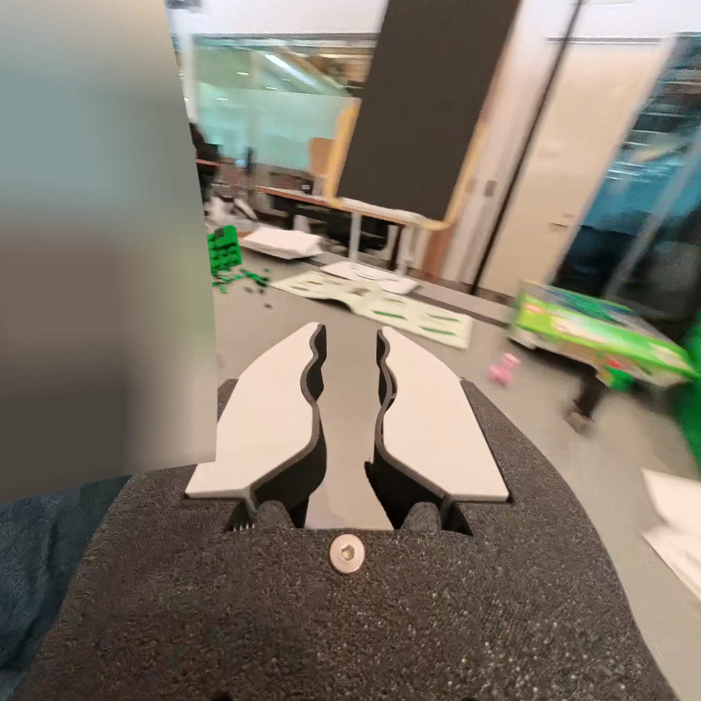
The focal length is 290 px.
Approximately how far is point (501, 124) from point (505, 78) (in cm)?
38.2

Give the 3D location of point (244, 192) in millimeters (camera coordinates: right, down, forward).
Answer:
(-1603, -2373, 4431)

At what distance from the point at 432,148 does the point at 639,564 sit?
71.1cm

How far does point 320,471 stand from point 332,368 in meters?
0.297

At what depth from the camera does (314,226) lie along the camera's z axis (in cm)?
443.5

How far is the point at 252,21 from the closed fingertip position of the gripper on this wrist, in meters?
5.707

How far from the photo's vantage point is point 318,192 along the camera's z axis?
2267mm

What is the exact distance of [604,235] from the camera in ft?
10.323

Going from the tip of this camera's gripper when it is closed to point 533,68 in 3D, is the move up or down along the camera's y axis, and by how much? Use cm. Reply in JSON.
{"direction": "up", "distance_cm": 273.0}

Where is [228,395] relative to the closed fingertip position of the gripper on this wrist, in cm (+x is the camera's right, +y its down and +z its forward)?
(-3.6, 2.3, -5.6)

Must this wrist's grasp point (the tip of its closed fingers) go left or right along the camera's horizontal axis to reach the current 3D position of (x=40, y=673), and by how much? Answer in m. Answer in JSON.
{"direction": "left", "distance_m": 0.043}

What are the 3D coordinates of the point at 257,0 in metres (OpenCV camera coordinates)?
(-1.157, -4.340, 3.648)

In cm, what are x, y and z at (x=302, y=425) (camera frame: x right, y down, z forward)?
(-1.3, 2.0, 7.7)

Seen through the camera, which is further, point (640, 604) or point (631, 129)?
point (631, 129)

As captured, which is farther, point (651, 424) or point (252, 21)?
point (252, 21)

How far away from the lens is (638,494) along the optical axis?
10.92 inches

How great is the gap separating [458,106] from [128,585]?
80.3cm

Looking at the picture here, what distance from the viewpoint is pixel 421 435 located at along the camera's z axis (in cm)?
7.5

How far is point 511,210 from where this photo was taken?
11.180ft

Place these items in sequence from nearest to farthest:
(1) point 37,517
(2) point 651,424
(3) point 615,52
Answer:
(1) point 37,517
(2) point 651,424
(3) point 615,52

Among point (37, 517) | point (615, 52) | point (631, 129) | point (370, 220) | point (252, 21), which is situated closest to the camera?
point (37, 517)

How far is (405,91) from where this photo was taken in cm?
63.0

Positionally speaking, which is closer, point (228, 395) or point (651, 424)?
point (228, 395)

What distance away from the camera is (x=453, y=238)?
3.731 meters

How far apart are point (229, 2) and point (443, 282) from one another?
4.555 m

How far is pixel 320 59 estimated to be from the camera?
389.3cm

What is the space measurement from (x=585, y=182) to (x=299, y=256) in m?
3.699
